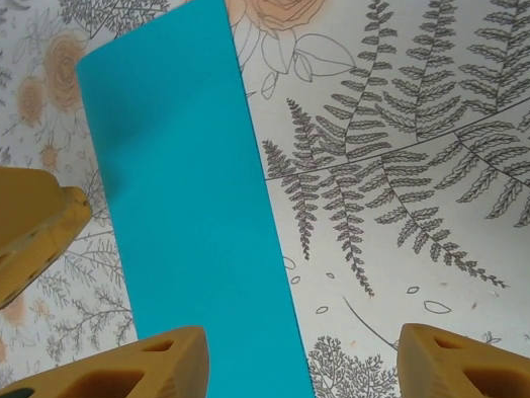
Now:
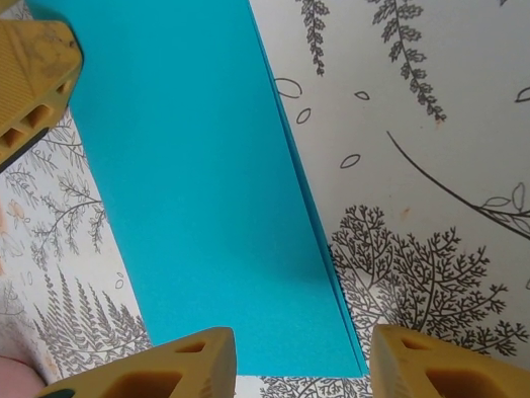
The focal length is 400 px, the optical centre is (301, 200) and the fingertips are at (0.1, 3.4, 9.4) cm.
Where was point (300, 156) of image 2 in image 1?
[294, 302]
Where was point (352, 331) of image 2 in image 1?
out of view
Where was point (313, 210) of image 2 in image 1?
[300, 335]
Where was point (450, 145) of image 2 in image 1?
[376, 309]
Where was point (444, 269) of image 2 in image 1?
[374, 379]
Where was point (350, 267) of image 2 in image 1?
[319, 374]
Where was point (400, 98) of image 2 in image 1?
[350, 280]
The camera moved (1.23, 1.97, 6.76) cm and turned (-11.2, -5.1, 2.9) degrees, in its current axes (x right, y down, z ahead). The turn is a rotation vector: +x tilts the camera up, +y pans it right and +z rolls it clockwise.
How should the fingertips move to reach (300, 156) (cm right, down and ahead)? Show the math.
Same point in image 1: (294, 302)
Lens distortion: small
With the camera's turn undone = (294, 302) rotated by (11.2, 5.1, -2.9) degrees = (333, 221)
Disparity in y = 221 − 156 = 65 px
Pixels from centre = 221 − 200 = 21 px
Depth = (focal length × move down − pixels from centre × move ahead) / disparity = (400 × 1.97 − 21 × 6.76) / 65 = (788 − 141.96) / 65 = 646.04 / 65 = 9.9 cm
Right of the camera = (x − centre x) × depth / focal length = (300 − 301) × 9.9 / 400 = 0.0 cm
Down from the camera = (y − centre y) × depth / focal length = (156 − 200) × 9.9 / 400 = -1.1 cm
Offset = (right, down, depth) − fingertips = (0.0, -1.1, 9.9) − (0.1, 3.4, 9.4) = (-0.1, -4.5, 0.5) cm
Between the fingers? no
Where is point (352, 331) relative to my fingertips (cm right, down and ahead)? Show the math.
Same point in image 1: out of view, so can't triangulate
Depth by eye ≈ 10.6 cm
Right of the camera = (x − centre x) × depth / focal length = (352 − 301) × 10.6 / 400 = 1.4 cm
Down from the camera = (y − centre y) × depth / focal length = (331 − 200) × 10.6 / 400 = 3.5 cm
Offset = (right, down, depth) − fingertips = (1.4, 3.5, 10.6) − (0.1, 3.4, 9.4) = (1.3, 0.1, 1.2) cm
Between the fingers? maybe
